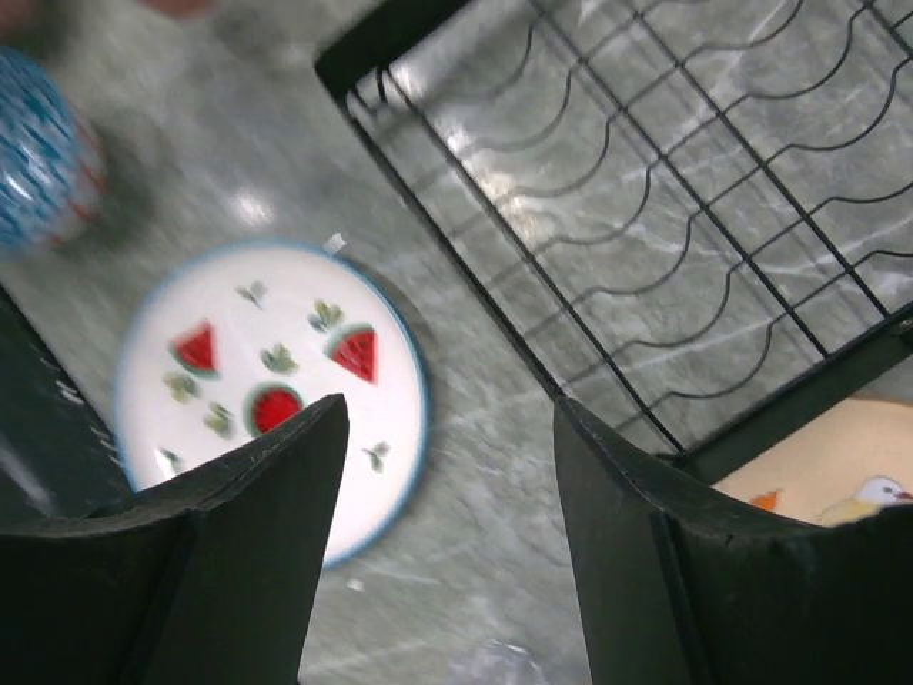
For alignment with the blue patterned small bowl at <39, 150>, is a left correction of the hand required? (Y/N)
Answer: Y
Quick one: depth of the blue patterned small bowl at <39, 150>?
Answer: 31.6 cm
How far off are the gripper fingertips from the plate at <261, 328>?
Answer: 24.4 cm
